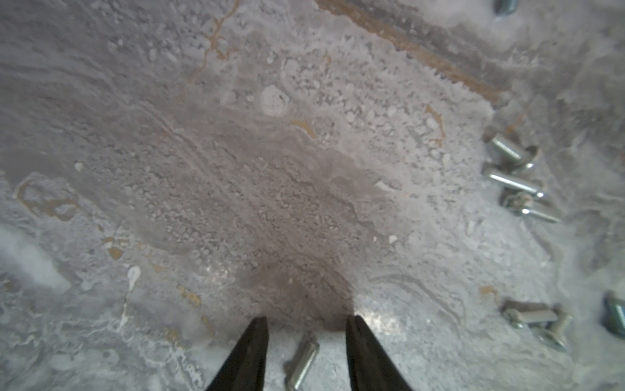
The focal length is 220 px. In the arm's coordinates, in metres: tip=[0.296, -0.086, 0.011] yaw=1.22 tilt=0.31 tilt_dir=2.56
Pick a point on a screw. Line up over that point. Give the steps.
Screw: at (517, 318)
Going straight down, the gripper lands at: (306, 322)
Gap right in the picture ≈ 0.091 m
Gap up in the picture ≈ 0.001 m
Picture right, in the arm's axes = (cos(yaw), sin(yaw)) = (cos(1.22), sin(1.22)) = (0.344, 0.939)
Picture up, in the arm's axes = (-sin(yaw), cos(yaw)) = (-0.939, 0.344)
Move = gap right · picture right + gap up · picture up = 0.091 · (0.344, 0.939) + 0.001 · (-0.939, 0.344) = (0.030, 0.086) m
Target = tip + move = (0.296, -0.086) + (0.030, 0.086) = (0.326, 0.000) m
Length of the move = √(0.030² + 0.086²) = 0.091 m
Lined up to begin with (within 0.02 m)? 0.091 ≥ 0.02, so no
